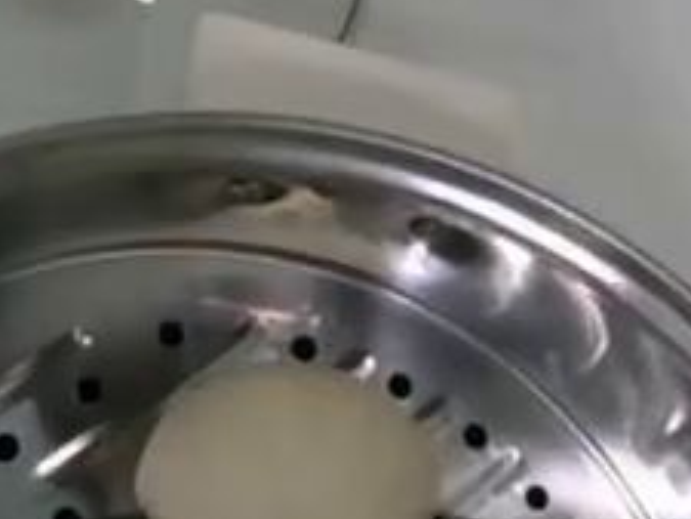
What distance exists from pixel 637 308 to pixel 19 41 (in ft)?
0.89

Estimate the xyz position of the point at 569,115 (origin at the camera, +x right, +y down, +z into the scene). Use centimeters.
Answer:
(10.1, -6.5, 47.4)

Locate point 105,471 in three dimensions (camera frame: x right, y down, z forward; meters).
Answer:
(-0.061, 0.053, 0.247)

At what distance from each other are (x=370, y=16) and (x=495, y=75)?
0.06m

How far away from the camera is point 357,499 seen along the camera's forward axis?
0.22 metres

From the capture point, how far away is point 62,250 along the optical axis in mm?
251

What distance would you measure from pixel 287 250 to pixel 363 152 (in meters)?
0.03

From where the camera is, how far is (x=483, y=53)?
46.9cm

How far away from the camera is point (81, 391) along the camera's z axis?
0.826ft

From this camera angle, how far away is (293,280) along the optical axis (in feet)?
0.86

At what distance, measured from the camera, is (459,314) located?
0.869ft

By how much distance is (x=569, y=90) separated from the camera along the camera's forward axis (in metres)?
0.48

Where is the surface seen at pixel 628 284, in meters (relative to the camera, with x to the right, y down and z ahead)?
(0.068, 0.006, 0.255)

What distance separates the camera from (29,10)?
40.6cm

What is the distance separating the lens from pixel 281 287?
0.26m
